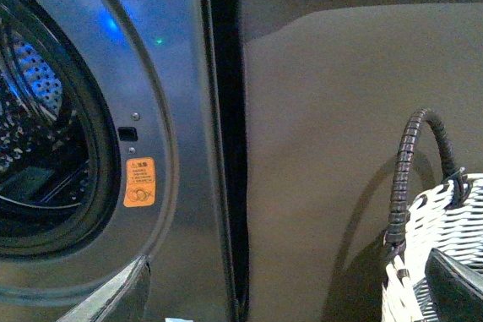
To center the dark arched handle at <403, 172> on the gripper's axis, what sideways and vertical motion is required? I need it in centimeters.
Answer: Right 9.1 cm, then down 3.4 cm.
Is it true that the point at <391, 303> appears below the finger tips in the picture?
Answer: Yes.
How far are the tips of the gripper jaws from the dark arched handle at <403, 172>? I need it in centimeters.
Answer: 15.5 cm.
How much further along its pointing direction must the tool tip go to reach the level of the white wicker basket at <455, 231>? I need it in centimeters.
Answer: 20.6 cm.
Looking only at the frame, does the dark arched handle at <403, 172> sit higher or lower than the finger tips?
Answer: Higher.
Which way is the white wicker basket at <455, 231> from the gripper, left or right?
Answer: Right.
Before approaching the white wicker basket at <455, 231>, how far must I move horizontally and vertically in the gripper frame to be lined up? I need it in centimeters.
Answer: Right 20.6 cm, then down 15.0 cm.
